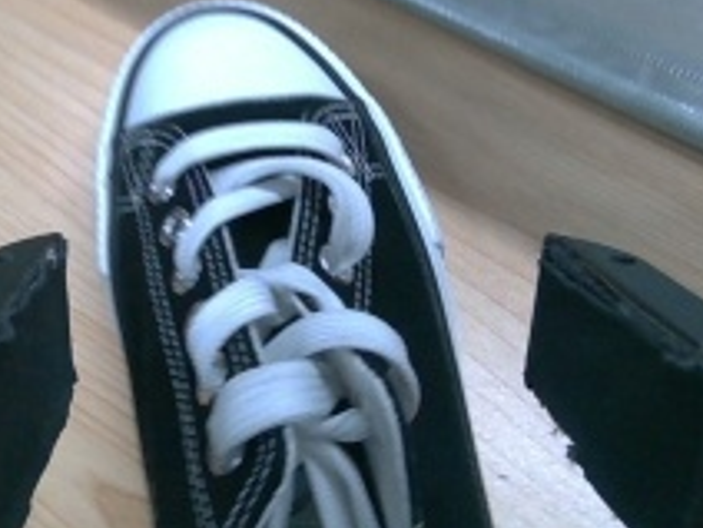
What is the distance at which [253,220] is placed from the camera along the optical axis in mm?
165

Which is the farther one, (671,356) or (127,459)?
(127,459)

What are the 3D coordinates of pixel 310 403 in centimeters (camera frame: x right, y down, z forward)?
(-0.8, 2.6, 13.8)

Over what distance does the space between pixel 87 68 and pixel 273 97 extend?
108mm

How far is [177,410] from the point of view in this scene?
0.146 metres

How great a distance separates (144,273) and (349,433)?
0.062 meters

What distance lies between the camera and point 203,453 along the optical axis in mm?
140

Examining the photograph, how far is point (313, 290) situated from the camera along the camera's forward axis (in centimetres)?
15.3

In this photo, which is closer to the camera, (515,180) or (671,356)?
(671,356)

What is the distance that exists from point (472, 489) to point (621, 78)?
160 millimetres

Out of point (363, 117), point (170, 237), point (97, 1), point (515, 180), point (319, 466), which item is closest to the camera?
point (319, 466)

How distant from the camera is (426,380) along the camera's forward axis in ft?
0.504

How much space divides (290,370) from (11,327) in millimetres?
72

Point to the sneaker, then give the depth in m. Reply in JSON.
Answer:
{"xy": [290, 340], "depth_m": 0.144}

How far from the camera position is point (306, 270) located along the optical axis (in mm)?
156

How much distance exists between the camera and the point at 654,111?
24.2 centimetres

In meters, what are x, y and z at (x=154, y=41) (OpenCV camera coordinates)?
(-0.058, -0.065, 0.202)

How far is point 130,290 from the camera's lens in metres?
0.167
